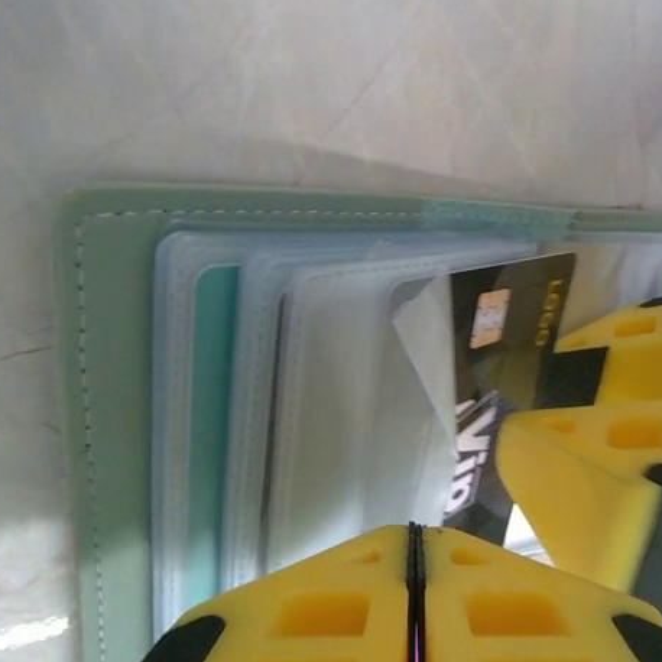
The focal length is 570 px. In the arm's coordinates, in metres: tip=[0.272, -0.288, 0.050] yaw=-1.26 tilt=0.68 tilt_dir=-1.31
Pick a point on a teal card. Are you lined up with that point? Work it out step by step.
Teal card: pixel (216, 428)
Going straight down, the gripper lands at: (340, 482)
Offset right in the picture ≈ -0.019 m
Offset up in the picture ≈ 0.019 m
Picture right, in the arm's axes = (cos(yaw), sin(yaw)) = (cos(-1.26), sin(-1.26)) = (0.306, -0.952)
Picture up, in the arm's axes = (-sin(yaw), cos(yaw)) = (0.952, 0.306)
Move = offset right * picture right + offset up * picture up = -0.019 * (0.306, -0.952) + 0.019 * (0.952, 0.306) = (0.012, 0.024) m
Target = tip + move = (0.272, -0.288) + (0.012, 0.024) = (0.284, -0.264) m
Distance to move = sqrt(0.012^2 + 0.024^2) = 0.027 m
Lined up (within 0.02 m)? 0.027 >= 0.02, so no
